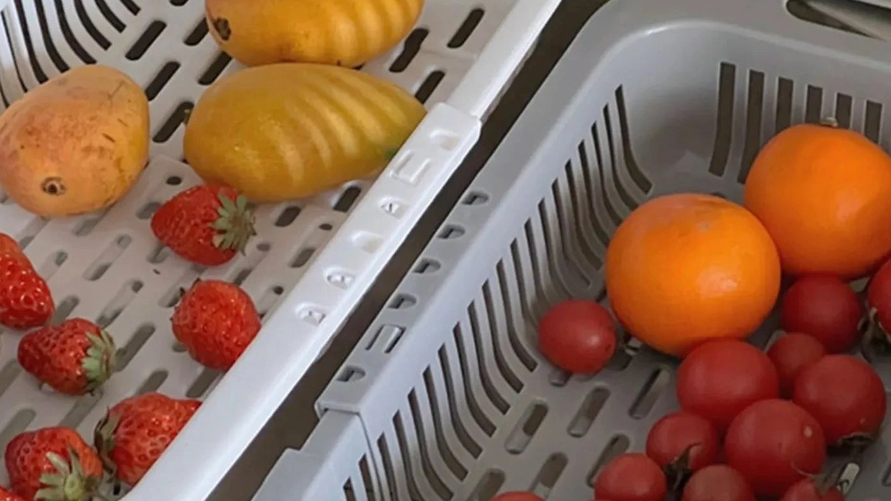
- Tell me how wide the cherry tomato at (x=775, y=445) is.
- 3.0 cm
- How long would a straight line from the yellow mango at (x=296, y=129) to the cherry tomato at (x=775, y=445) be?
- 18.3 cm
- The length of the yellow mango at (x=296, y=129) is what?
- 7.9 cm
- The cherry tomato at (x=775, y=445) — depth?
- 88.8 cm
